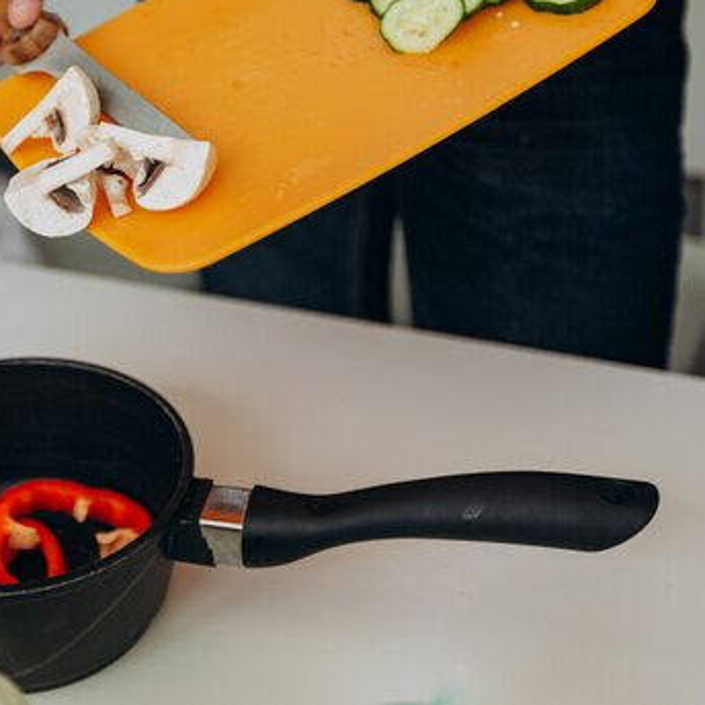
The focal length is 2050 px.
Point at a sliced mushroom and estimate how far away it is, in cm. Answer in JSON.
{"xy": [160, 164], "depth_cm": 90.3}
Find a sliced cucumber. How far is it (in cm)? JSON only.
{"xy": [423, 17], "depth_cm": 96.9}
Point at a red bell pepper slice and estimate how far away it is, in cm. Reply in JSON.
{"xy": [56, 501], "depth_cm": 96.2}
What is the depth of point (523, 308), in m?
1.24
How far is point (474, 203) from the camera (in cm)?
123.2
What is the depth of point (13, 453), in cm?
99.2
